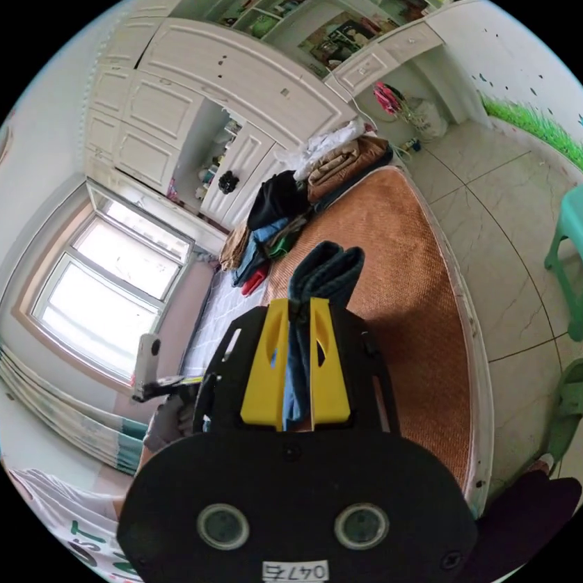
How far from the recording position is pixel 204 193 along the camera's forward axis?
1728 mm

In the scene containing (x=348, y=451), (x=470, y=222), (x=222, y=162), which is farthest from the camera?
(x=222, y=162)

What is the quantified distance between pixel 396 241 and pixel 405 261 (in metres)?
0.066

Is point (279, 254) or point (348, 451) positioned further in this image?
point (279, 254)

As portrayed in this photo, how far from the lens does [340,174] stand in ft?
2.035

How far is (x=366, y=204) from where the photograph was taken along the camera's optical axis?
0.539 meters

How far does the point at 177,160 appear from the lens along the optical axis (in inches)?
51.72

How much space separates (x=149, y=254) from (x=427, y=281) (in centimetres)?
292.4

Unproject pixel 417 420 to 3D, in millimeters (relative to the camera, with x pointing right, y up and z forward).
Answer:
(159, -164, 182)

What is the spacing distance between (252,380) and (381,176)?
2.308ft

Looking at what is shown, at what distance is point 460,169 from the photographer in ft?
2.697

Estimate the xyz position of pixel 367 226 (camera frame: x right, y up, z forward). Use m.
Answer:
(0.203, 0.177, 0.485)

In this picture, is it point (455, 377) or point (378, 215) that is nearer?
point (455, 377)

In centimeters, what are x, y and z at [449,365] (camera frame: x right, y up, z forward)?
(20.4, -9.5, 19.0)

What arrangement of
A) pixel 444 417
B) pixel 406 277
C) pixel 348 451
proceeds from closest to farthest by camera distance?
pixel 348 451 → pixel 444 417 → pixel 406 277

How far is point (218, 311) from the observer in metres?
1.488

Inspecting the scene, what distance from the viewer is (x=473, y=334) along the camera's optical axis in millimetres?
194

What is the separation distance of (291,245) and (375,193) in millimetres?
424

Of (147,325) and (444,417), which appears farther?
(147,325)

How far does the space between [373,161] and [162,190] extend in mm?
1939

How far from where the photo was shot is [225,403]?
0.061 metres

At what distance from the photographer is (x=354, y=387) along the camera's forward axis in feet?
0.214

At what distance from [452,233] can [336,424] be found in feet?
3.666
